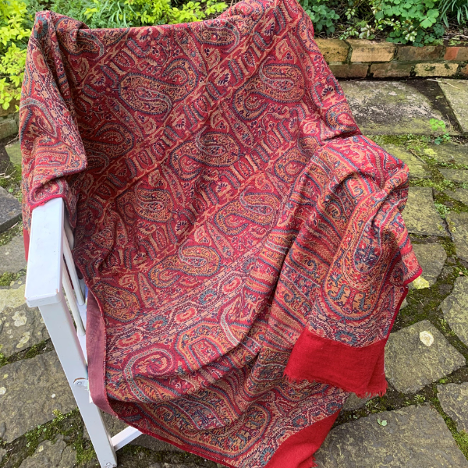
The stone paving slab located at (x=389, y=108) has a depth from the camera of 278cm.
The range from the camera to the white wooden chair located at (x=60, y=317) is 138cm.
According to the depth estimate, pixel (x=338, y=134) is 168cm from the camera.
